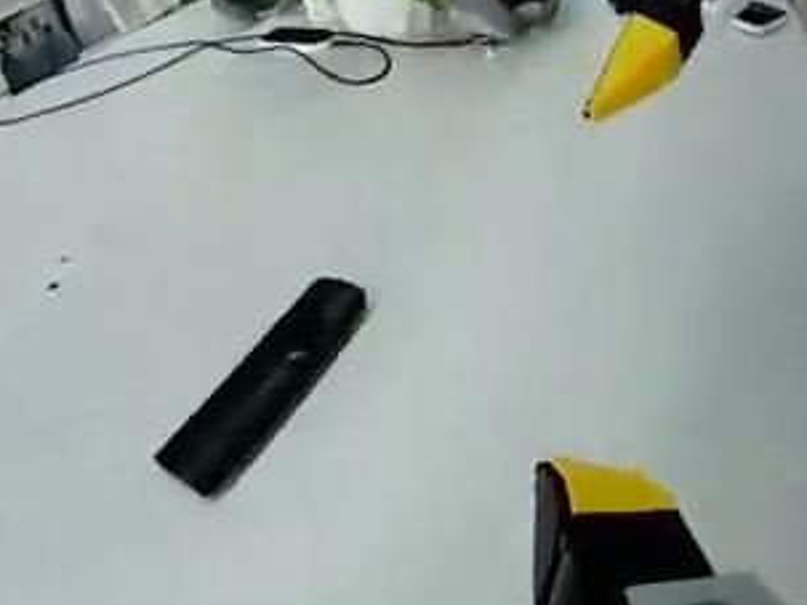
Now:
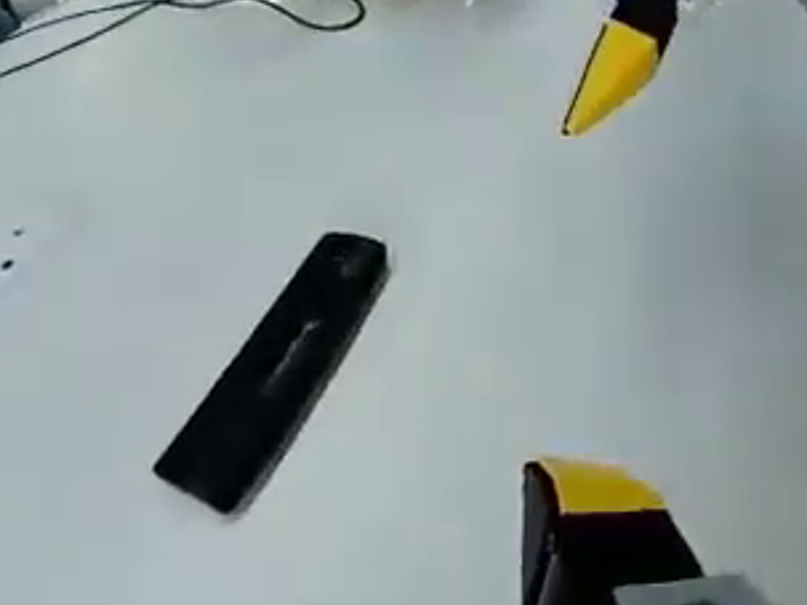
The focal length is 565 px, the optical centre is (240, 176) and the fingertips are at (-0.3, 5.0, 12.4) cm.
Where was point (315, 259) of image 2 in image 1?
[306, 299]
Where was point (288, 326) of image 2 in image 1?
[278, 352]
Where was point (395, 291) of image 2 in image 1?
[370, 330]
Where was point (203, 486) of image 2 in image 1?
[191, 473]
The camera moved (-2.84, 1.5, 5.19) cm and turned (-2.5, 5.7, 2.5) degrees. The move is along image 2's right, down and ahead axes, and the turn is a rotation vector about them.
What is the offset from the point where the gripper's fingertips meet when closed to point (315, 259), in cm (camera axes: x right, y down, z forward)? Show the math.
Same point in image 1: (306, 299)
Lens distortion: small
With the camera's turn undone = (306, 299) rotated by (2.5, -5.7, -2.5) degrees = (254, 271)
Shift in x = 254 - 315 = -61 px
Pixels from centre = 254 - 240 = 14 px
Depth = (focal length × move right - pixels from centre × move ahead) / shift = (565 × (-2.84) - 14 × 5.19) / (-61) = (-1604.6 - 72.66) / (-61) = -1677.26 / (-61) = 27.5 cm
Right of the camera = (x - centre x) × depth / focal length = (315 - 240) × 27.5 / 565 = 3.7 cm
Down from the camera = (y - centre y) × depth / focal length = (259 - 176) × 27.5 / 565 = 4.0 cm
From the fingertips = (right, down, depth) - fingertips = (3.7, 4.0, 27.5) - (-0.3, 5.0, 12.4) = (4.0, -1.0, 15.1) cm
Would closing now pinch that exact spot? no
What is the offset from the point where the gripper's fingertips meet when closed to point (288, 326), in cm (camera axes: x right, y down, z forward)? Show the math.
Same point in image 1: (278, 352)
Lens distortion: small
With the camera's turn undone = (278, 352) rotated by (2.5, -5.7, -2.5) degrees = (229, 324)
Shift in x = 229 - 288 = -59 px
Pixels from centre = 229 - 240 = -11 px
Depth = (focal length × move right - pixels from centre × move ahead) / shift = (565 × (-2.84) - (-11) × 5.19) / (-59) = (-1604.6 - (-57.09)) / (-59) = -1547.51 / (-59) = 26.2 cm
Right of the camera ≈ 2.3 cm
Down from the camera ≈ 7.1 cm
From the fingertips = (right, down, depth) - fingertips = (2.3, 7.1, 26.2) - (-0.3, 5.0, 12.4) = (2.6, 2.1, 13.8) cm
Would closing now pinch that exact spot? no
